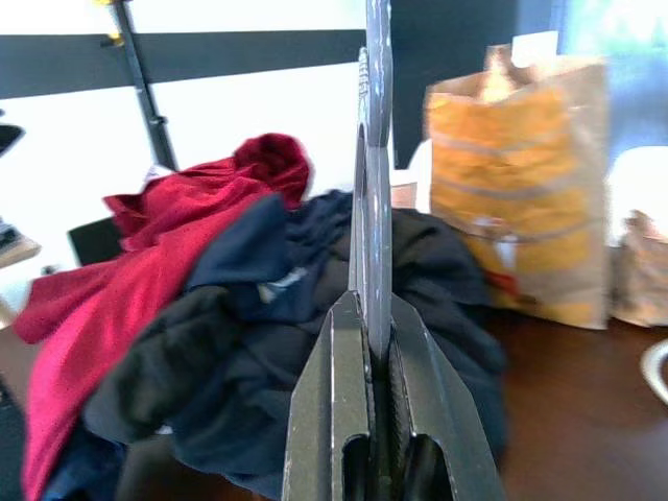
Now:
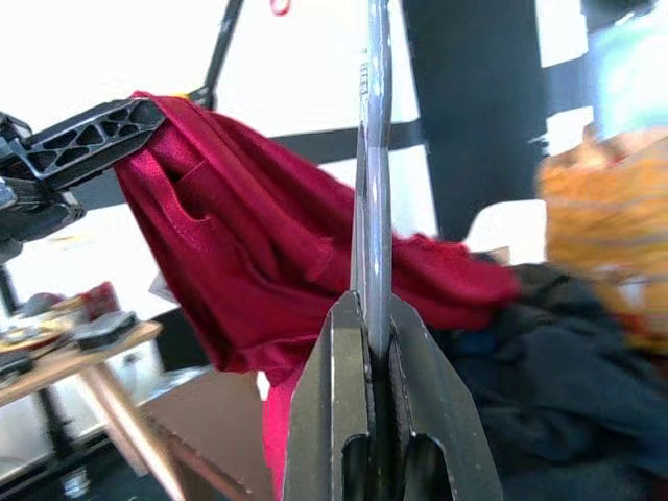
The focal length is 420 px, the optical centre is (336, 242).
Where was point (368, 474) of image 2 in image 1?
on the gripper
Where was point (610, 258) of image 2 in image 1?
[487, 211]
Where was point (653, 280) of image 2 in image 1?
[527, 240]
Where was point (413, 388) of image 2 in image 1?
on the gripper
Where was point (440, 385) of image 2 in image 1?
on the gripper
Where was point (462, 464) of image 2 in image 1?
on the gripper
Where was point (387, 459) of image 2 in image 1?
on the gripper
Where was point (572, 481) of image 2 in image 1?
hidden
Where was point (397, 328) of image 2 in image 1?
on the gripper
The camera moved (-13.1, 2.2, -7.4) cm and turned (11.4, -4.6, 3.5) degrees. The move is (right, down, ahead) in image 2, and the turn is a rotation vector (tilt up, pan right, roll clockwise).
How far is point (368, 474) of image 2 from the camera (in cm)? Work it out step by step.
Match in image 1: it moves with the camera, so can't triangulate
Estimated depth ~ 6.5 cm
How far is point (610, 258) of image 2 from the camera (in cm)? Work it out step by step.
Match in image 1: (487, 211)
Lens distortion: small
Without the rotation = (487, 211) rotated by (-11.4, 4.6, -3.5) degrees = (527, 285)
Shift in x = 527 - 610 = -83 px
Pixels from centre = 527 - 336 = 191 px
Depth = (focal length * move right - pixels from centre * move ahead) / shift = (420 * (-13.1) - 191 * (-7.4)) / (-83) = (-5502 - (-1413.4)) / (-83) = -4088.6 / (-83) = 49.3 cm
